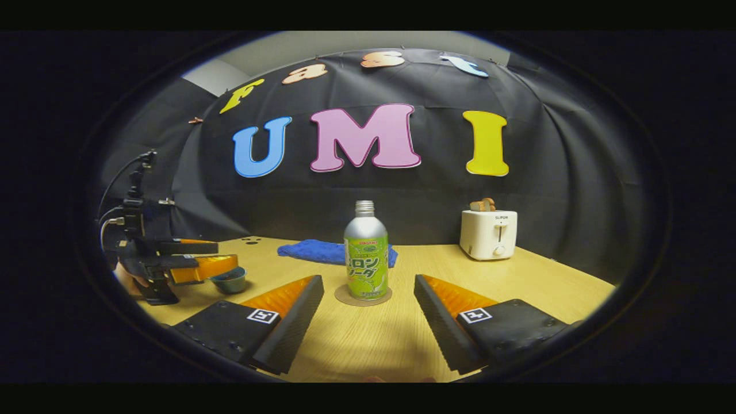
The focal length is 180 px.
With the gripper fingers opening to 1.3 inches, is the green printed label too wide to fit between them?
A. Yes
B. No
A
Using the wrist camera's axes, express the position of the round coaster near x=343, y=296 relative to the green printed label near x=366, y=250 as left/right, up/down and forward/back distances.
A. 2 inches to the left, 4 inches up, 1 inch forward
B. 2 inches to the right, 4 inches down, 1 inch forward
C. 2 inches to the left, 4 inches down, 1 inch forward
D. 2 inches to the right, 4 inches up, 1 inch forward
C
